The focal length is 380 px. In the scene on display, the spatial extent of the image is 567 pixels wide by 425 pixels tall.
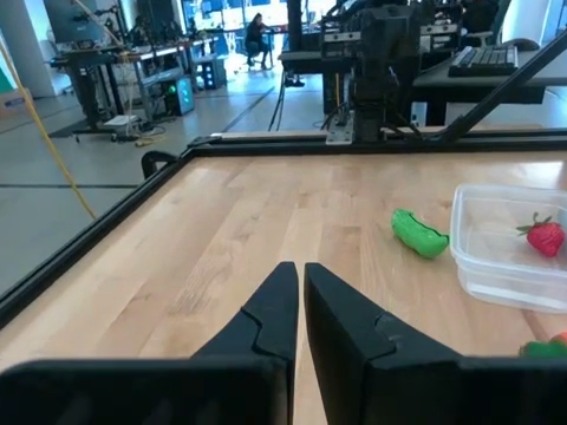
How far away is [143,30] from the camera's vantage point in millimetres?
4189

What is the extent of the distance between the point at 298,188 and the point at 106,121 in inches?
177.91

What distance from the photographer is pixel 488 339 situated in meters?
0.317

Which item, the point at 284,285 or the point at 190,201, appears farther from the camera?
the point at 190,201

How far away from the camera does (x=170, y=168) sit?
72.4 cm

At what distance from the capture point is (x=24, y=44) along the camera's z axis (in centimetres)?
501.0

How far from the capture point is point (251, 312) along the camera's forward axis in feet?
0.242

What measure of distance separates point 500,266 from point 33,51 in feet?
20.761

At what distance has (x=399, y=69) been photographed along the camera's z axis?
0.996 metres

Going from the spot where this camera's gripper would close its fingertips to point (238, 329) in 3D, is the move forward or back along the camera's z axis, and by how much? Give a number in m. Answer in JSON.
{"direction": "back", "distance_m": 0.043}

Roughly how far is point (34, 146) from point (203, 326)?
487.9cm

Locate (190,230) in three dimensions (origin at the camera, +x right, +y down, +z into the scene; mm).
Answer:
(-129, 25, 523)

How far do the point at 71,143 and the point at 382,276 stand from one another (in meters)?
4.717

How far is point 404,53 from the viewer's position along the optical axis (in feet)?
1.628

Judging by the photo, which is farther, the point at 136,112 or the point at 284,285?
the point at 136,112

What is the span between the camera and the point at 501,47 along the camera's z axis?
1.217m

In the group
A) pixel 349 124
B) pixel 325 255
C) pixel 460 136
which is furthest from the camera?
pixel 349 124

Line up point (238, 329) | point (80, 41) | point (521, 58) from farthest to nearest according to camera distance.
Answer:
1. point (80, 41)
2. point (521, 58)
3. point (238, 329)

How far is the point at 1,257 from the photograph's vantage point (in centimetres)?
212.9

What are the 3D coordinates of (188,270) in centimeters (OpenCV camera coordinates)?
(-11.0, 6.7, 43.6)

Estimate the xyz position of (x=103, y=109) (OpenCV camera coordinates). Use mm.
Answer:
(-2166, -1242, 4493)

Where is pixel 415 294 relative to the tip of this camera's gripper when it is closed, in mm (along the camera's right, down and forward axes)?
(121, 59, 264)

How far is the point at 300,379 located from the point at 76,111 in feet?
18.762

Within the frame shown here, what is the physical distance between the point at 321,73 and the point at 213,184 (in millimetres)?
691

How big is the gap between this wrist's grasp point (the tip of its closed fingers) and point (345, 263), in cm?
32.7

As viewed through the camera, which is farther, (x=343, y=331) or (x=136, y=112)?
(x=136, y=112)

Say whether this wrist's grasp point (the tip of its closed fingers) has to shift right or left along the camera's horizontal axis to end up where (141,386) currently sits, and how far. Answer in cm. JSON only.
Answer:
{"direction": "left", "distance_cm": 1.9}
